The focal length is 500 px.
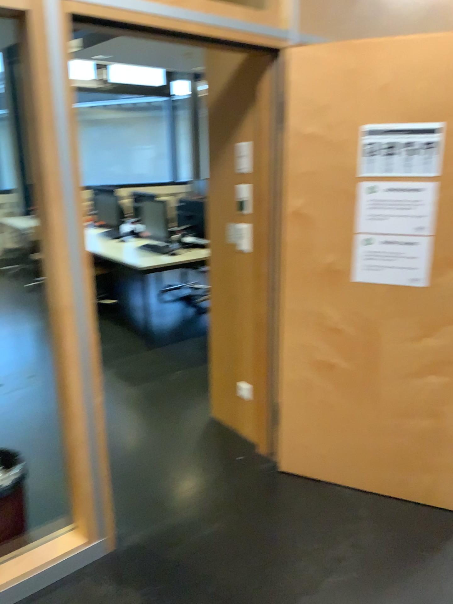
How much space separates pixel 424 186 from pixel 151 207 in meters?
2.94

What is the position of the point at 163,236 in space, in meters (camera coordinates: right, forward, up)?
(-0.57, 4.57, 0.54)

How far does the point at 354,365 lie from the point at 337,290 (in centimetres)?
36

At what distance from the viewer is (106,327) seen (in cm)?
480

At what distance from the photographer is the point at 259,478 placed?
254 cm

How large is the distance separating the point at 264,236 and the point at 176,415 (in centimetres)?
140

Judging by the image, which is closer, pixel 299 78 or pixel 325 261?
pixel 299 78

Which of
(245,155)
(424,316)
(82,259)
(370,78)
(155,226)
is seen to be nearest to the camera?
(82,259)

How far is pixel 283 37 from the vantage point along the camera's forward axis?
6.92ft

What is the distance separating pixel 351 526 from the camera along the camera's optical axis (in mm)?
2217

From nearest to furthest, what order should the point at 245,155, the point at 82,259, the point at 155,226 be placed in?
the point at 82,259
the point at 245,155
the point at 155,226

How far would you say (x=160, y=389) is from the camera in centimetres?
354

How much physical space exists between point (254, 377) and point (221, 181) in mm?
1042

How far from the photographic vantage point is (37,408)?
3.19 metres

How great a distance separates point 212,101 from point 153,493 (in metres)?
1.98

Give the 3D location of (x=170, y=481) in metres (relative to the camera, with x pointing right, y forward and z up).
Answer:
(-0.28, 2.53, -0.94)

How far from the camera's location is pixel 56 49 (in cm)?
159

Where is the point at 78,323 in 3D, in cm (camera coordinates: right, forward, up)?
(-54, 183, -10)

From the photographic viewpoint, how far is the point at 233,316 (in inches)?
108

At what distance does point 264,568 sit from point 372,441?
30.2 inches

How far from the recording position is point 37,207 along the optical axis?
1.68 meters

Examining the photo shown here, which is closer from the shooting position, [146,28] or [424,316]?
[146,28]

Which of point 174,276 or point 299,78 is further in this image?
point 174,276
